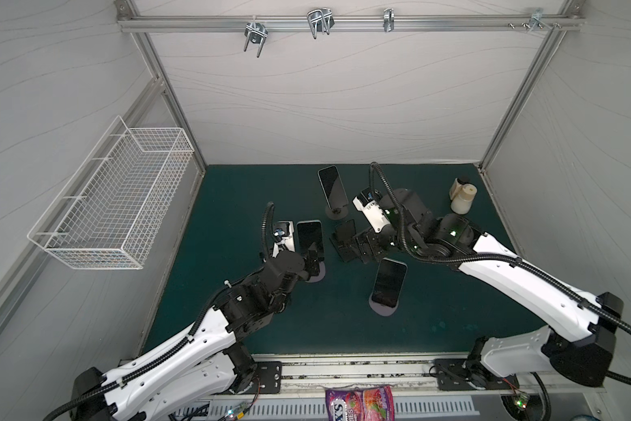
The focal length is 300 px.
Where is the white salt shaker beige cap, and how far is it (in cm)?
(462, 204), 106.3 cm
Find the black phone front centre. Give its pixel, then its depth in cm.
(390, 288), 78.6 cm
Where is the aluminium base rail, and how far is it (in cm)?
(406, 377), 76.4 cm
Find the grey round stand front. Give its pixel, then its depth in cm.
(386, 310), 85.4 cm
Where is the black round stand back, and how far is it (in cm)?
(333, 213), 110.1 cm
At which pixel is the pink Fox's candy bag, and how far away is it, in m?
(370, 414), 0.678 m
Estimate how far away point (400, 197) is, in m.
0.516
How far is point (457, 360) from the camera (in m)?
0.776
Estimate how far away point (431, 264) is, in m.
0.496
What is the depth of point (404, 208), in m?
0.508
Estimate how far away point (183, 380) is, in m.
0.549
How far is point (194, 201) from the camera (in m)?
1.137
